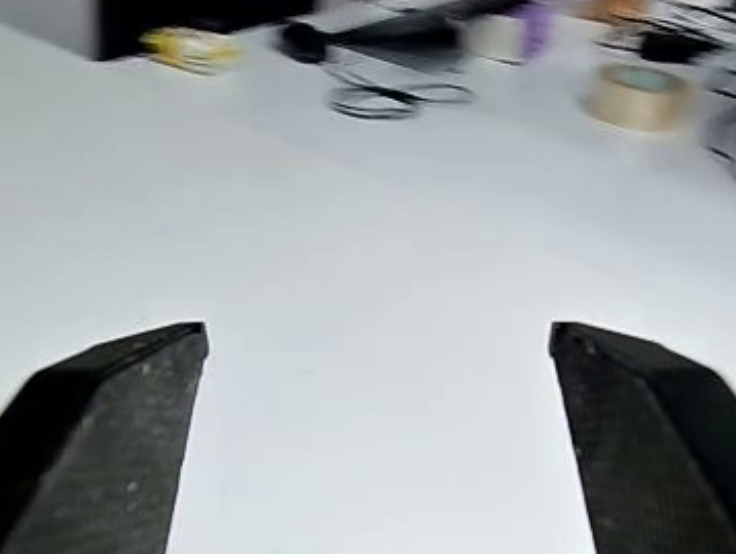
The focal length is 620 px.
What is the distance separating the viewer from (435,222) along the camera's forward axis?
53.6cm

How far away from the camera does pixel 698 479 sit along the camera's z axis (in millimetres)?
58

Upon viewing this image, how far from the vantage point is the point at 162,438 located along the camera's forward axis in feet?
0.287

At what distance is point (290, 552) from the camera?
287 mm

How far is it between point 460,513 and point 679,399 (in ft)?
0.861

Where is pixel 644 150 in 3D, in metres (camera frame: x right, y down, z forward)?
(0.305, -0.139, 0.681)

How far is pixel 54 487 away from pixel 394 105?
2.362ft

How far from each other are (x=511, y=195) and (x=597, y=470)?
0.520m

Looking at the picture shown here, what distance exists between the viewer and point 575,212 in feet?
1.844

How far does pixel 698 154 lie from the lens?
678 mm

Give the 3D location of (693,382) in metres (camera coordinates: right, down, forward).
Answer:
(0.037, 0.012, 0.069)

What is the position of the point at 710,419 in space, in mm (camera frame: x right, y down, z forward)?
(36, 15, 64)

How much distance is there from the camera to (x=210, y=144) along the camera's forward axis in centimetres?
63.8

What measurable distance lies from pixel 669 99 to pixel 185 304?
0.593 metres

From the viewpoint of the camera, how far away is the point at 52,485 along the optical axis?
62mm

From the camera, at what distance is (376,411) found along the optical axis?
360 millimetres
